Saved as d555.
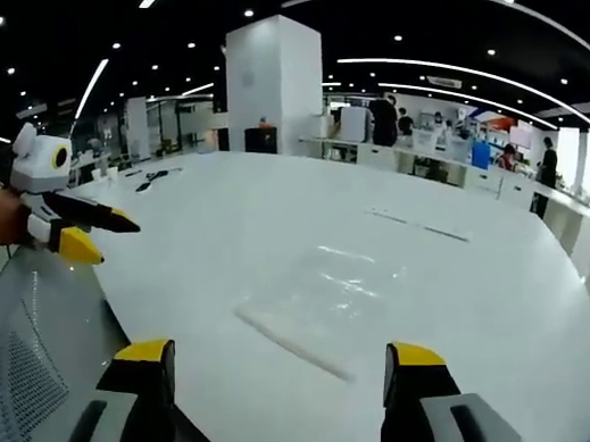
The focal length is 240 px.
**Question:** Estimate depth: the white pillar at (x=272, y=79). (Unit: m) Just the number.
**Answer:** 2.63

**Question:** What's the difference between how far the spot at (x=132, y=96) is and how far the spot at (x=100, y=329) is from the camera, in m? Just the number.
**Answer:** 4.16

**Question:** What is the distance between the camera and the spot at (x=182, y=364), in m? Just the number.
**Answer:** 0.20

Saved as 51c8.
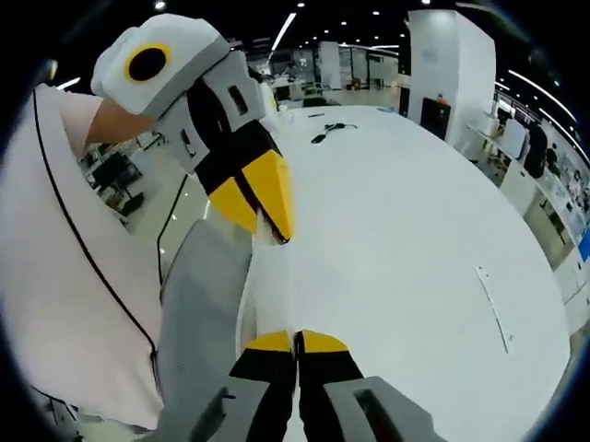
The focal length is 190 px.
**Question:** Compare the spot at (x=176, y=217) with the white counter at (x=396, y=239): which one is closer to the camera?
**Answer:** white counter at (x=396, y=239)

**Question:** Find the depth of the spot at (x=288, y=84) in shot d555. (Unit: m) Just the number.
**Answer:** 2.65

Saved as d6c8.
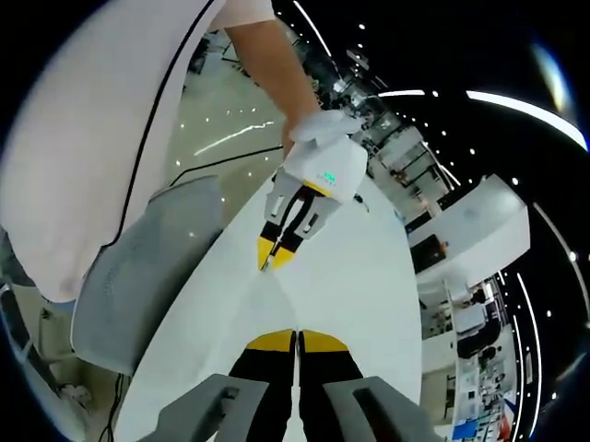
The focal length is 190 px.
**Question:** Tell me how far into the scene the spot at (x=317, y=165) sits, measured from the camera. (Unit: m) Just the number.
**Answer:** 0.15

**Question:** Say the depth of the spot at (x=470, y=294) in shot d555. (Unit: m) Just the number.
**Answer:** 0.30

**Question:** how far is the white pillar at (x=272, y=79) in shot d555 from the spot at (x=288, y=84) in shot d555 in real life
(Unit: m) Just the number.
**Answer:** 0.21

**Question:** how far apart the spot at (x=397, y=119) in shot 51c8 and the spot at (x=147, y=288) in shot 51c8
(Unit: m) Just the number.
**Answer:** 1.67

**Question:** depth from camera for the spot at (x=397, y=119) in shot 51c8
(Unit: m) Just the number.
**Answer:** 1.13

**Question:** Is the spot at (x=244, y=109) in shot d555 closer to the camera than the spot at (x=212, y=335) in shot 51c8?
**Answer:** no

